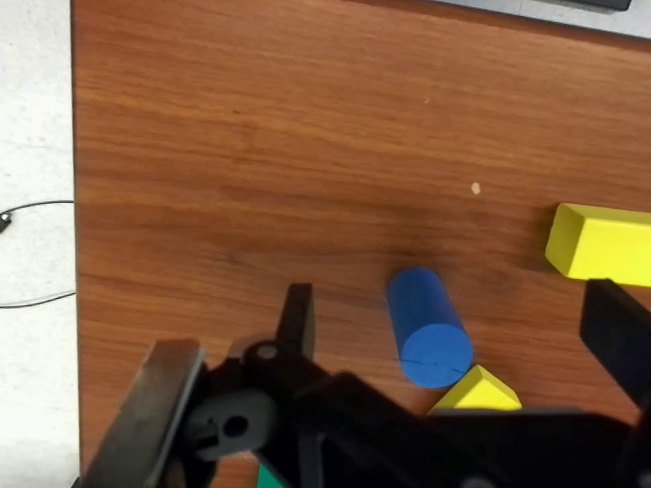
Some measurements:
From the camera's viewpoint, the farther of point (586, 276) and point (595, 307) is point (586, 276).
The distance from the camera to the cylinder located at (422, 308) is 21.3 centimeters.
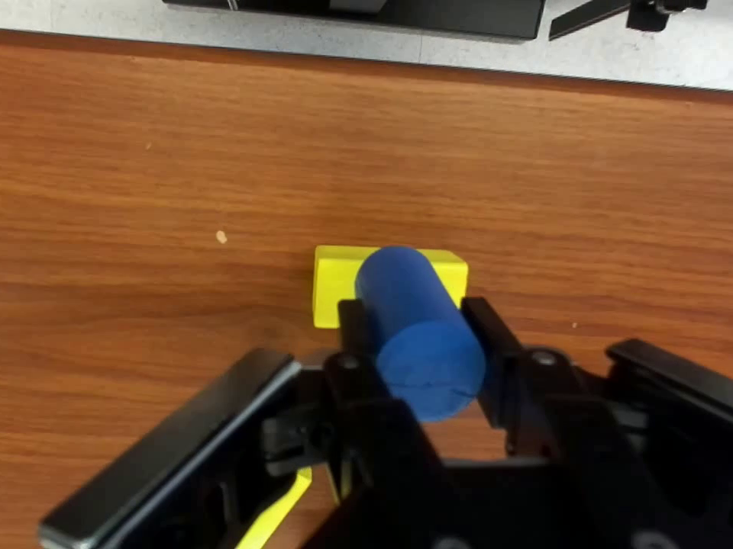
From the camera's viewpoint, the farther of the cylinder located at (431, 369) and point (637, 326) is point (637, 326).
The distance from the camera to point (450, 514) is 7.6 centimeters.
